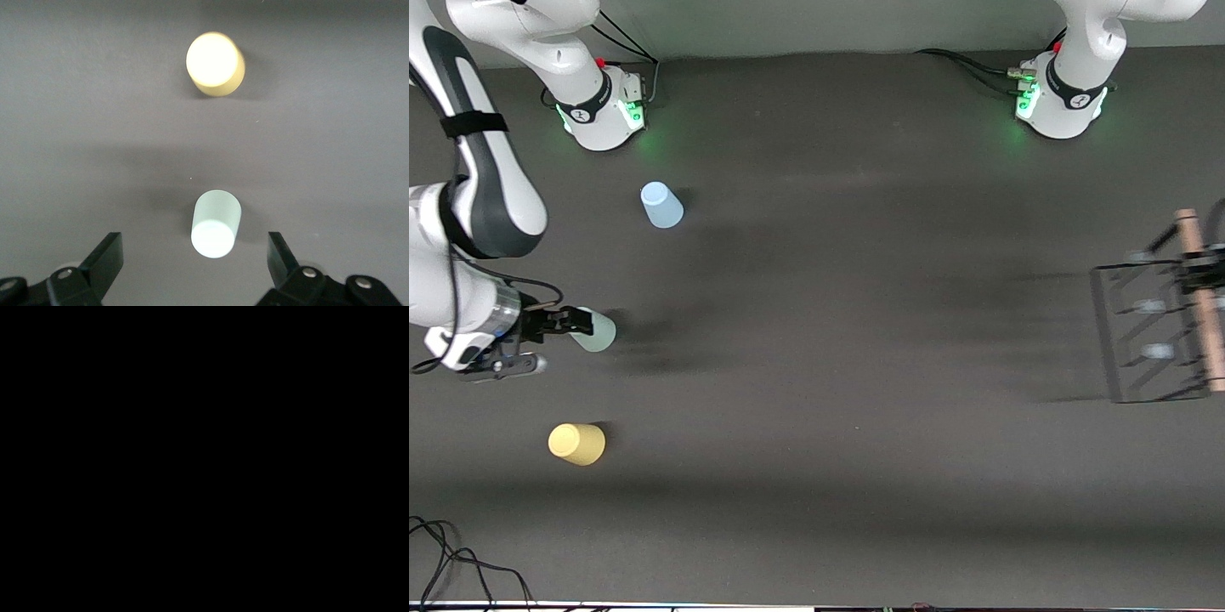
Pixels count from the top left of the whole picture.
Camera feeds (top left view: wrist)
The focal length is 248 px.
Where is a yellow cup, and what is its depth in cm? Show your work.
Position in the image: (215, 64)
Edge pixels: (192, 81), (237, 48)
Size in pixels = sqrt((237 - 192)^2 + (81 - 48)^2) = 56 px
True size ≈ 6.2 cm
Distance = focal length * true size / size in pixels = 248 * 6.2 / 56 = 27.5 cm
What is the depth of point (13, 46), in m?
0.388
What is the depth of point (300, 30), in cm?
33.2
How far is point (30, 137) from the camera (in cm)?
41.9
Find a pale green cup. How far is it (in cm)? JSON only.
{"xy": [215, 225], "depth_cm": 31.2}
